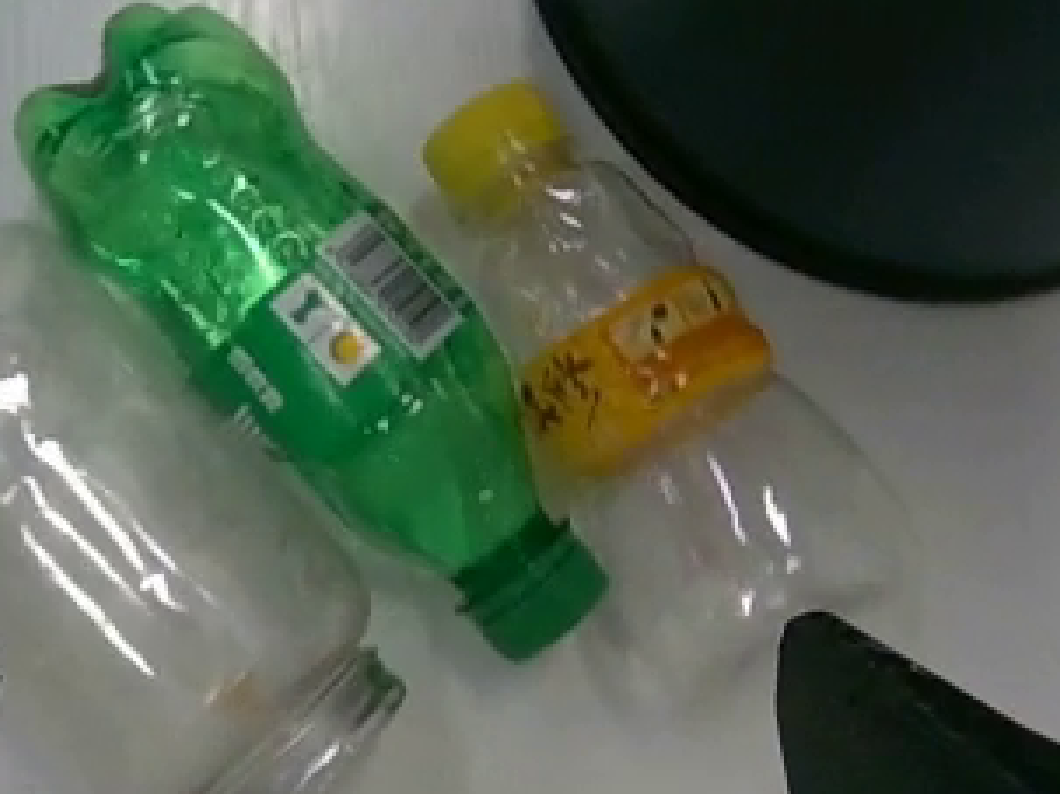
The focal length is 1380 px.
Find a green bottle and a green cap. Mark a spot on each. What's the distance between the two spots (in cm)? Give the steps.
Green bottle: at (302, 302), depth ≈ 27.3 cm
Green cap: at (533, 582), depth ≈ 29.4 cm
Offset in the image plane ≈ 7.4 cm
Depth offset = 29.4 - 27.3 = 2.1 cm
Distance = sqrt(offset in the image plane^2 + depth offset^2) = sqrt(7.4^2 + 2.1^2) = 7.7 cm
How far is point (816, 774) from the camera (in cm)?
13.4
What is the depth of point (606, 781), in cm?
33.3
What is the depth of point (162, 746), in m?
0.27
